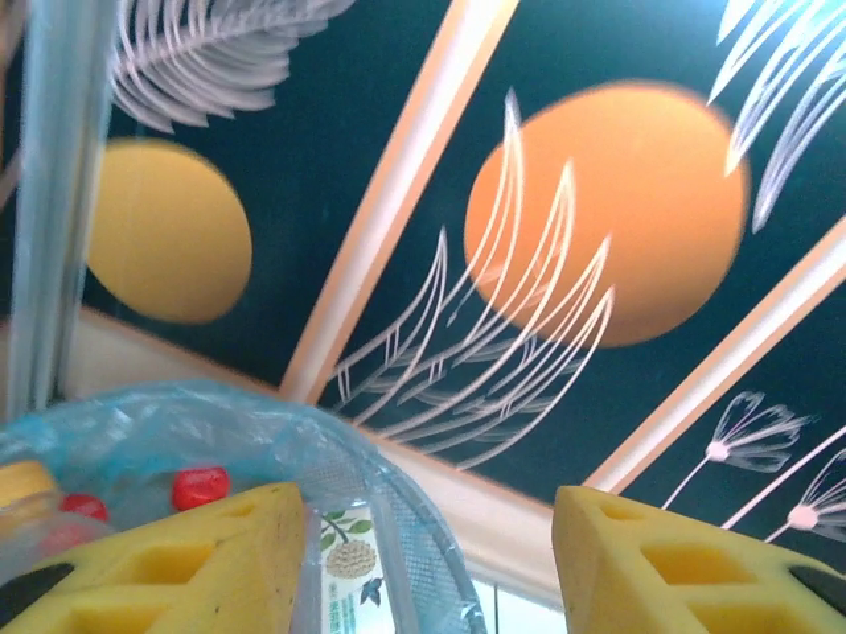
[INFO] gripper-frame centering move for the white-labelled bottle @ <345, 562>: 3.9 cm to the left / 14.6 cm down
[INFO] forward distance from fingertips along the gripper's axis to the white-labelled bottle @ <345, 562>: 10.6 cm
